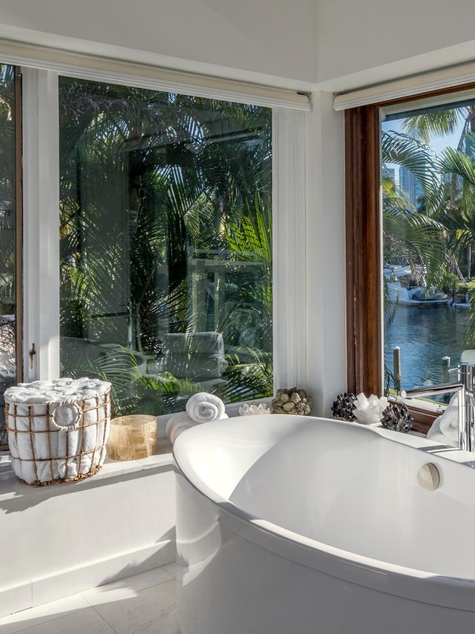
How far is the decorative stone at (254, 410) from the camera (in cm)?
288.9
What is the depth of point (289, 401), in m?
2.977
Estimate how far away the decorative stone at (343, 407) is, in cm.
293.6
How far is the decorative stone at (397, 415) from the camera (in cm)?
273.6
